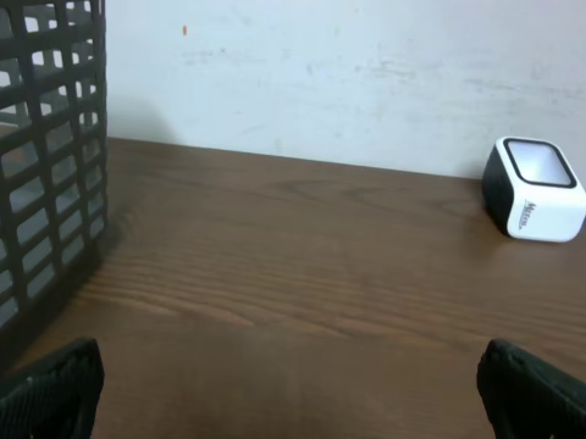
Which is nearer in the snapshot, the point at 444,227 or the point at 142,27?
the point at 444,227

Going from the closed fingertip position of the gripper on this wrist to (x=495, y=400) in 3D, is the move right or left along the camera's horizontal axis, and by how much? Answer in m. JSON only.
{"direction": "right", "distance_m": 0.048}

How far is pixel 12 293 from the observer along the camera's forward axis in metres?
0.262

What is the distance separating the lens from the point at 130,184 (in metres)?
0.508

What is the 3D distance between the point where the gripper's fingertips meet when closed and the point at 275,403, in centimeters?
19.5

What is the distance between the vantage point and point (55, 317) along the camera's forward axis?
12.29 inches

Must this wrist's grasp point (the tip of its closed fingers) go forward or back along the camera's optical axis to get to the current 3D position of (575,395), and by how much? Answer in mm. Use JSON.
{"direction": "back", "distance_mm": 28}

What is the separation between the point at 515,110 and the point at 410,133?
0.473 ft

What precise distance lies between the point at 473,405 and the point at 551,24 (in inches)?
18.75

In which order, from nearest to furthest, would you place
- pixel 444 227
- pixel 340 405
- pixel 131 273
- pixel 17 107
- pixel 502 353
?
pixel 502 353, pixel 17 107, pixel 340 405, pixel 131 273, pixel 444 227

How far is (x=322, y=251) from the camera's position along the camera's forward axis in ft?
1.381

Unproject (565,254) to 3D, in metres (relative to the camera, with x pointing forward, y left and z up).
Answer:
(0.458, -0.316, -0.040)

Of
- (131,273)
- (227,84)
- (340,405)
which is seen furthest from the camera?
(227,84)

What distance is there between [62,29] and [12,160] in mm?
92

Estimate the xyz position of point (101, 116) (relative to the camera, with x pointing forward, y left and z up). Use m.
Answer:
(0.324, 0.158, 0.085)

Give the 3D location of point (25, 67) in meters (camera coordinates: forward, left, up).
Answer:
(0.229, 0.158, 0.089)

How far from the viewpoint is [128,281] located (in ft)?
1.169

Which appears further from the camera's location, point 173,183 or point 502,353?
point 173,183

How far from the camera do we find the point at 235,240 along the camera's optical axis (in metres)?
0.423

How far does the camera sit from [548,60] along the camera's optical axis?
517mm

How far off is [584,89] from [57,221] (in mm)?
642

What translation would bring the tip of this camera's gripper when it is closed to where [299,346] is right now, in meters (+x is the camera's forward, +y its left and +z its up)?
(0.215, -0.007, -0.066)

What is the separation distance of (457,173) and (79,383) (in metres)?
0.611

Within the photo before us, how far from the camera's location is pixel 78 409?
0.291 ft

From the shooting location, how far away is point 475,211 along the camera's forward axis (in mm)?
526

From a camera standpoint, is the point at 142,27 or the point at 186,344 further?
the point at 142,27

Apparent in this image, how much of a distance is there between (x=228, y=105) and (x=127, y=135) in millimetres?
176
